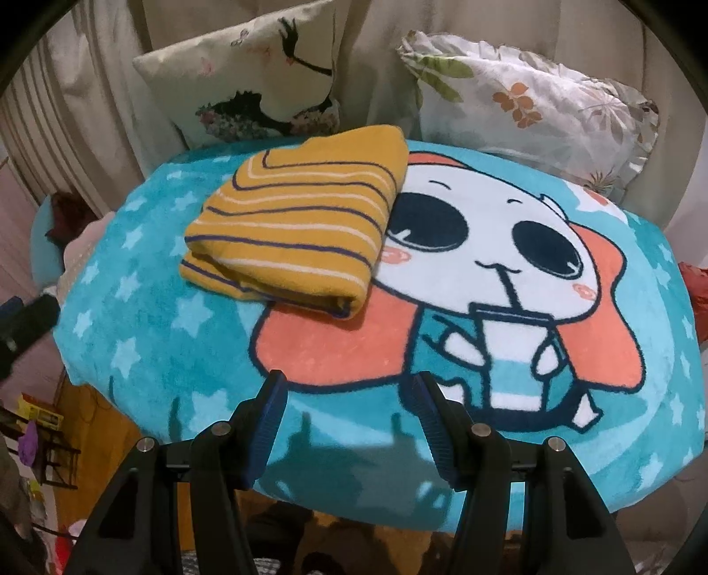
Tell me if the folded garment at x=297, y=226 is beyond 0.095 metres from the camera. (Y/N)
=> Y
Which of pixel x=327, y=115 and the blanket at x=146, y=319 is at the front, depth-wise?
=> blanket at x=146, y=319
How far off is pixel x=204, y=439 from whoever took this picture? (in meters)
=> 0.067
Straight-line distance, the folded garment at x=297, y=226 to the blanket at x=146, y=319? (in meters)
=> 0.214
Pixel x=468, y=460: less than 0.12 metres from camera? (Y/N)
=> Y
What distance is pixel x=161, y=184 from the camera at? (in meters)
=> 0.401
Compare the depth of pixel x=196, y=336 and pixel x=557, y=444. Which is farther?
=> pixel x=196, y=336
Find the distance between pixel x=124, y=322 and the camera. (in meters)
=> 0.256
